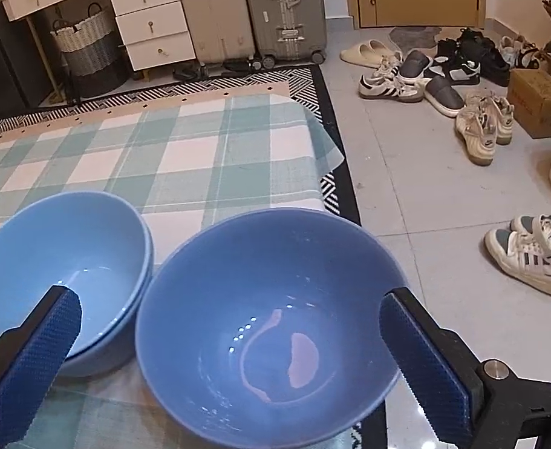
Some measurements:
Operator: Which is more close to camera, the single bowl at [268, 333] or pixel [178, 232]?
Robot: the single bowl at [268, 333]
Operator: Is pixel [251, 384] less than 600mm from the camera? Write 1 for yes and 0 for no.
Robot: 1
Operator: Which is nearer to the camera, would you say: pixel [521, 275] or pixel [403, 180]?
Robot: pixel [521, 275]
